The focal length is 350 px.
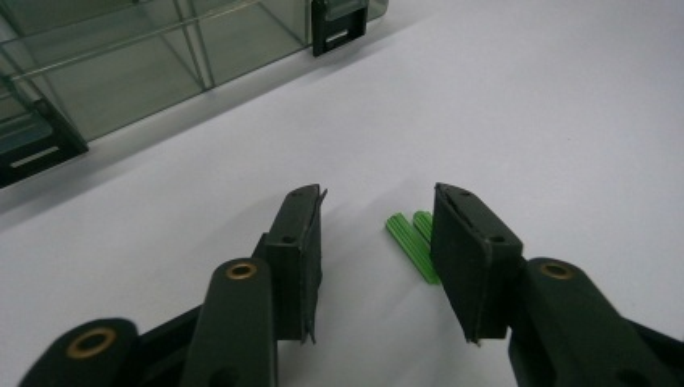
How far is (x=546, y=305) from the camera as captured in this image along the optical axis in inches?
2.19

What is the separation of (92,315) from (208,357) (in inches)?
2.80

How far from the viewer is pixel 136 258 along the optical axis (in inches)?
4.09

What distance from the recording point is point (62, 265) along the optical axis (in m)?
0.101

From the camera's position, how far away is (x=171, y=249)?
10.6 centimetres

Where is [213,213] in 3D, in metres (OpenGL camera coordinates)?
(-0.042, -0.006, -0.114)

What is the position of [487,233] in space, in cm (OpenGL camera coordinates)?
(2.9, -0.8, -7.0)

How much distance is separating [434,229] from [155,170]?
0.309 ft

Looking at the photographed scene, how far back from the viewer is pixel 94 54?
0.097m

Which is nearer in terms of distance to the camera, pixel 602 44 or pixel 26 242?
pixel 26 242

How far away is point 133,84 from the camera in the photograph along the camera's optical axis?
11.3 centimetres

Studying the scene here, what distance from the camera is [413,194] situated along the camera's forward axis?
12.4 cm

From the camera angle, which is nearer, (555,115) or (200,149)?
(200,149)

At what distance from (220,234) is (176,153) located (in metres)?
0.036

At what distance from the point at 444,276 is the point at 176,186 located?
0.090 meters

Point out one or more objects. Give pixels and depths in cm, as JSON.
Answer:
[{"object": "box", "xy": [121, 71], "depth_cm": 10.6}]

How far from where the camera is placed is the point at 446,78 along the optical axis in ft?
0.513

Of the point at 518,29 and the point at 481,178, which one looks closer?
the point at 481,178
